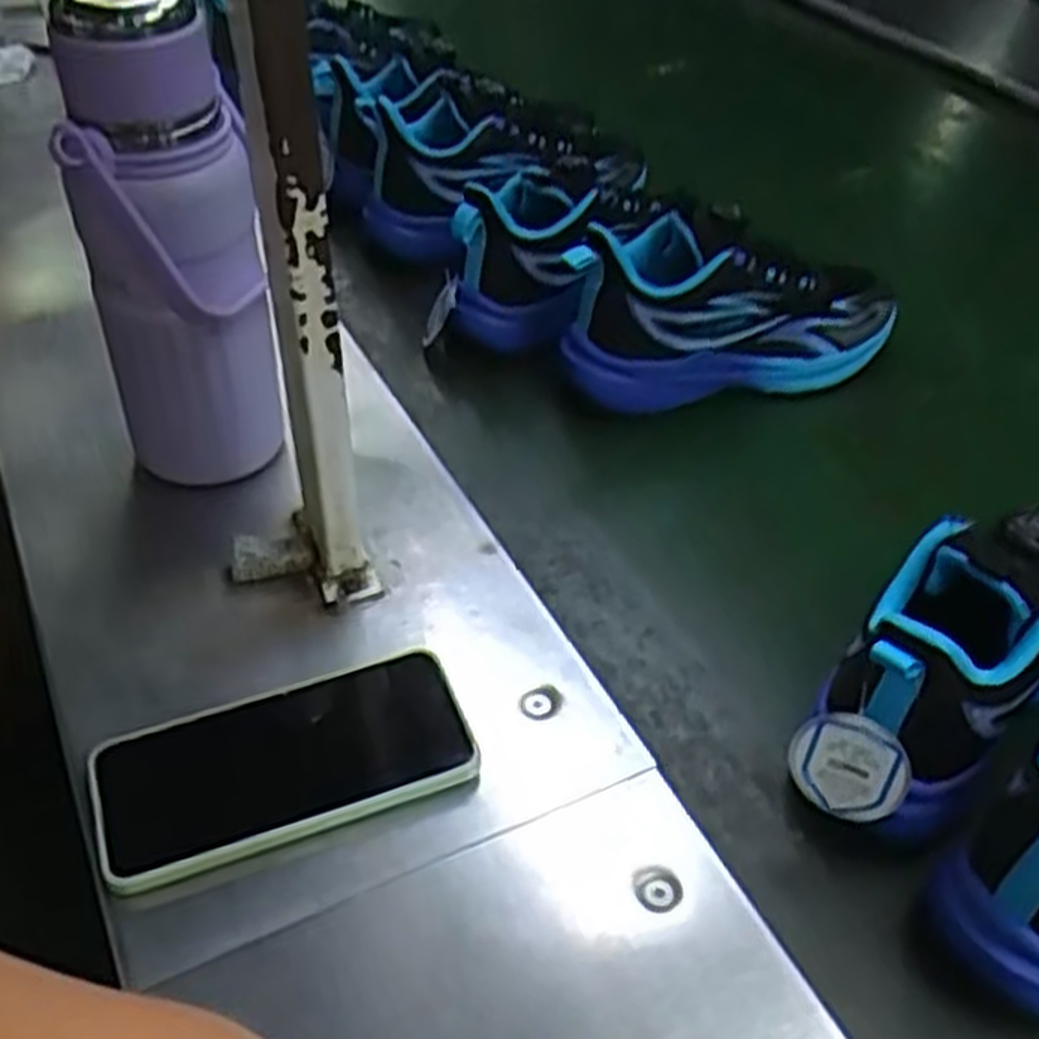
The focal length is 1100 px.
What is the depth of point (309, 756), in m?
0.48
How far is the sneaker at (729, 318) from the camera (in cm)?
74.8
